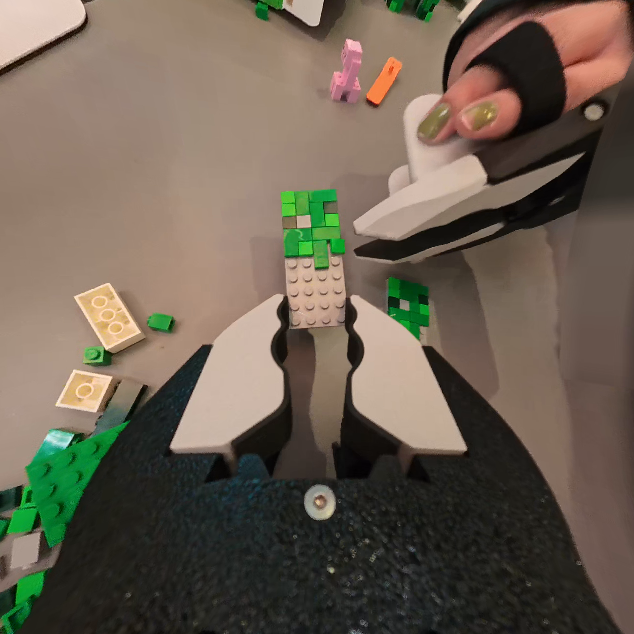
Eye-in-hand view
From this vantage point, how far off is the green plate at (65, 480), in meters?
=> It's 0.108 m away.
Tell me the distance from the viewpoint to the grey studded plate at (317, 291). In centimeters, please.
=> That's 14.6 cm.
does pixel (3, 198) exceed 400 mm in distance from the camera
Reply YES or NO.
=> NO
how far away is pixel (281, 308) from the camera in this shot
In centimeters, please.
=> Estimated at 11.6 cm.
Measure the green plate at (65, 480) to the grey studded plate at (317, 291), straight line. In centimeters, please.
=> The distance is about 13.5 cm.
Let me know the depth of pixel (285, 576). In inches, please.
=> 1.6 in.
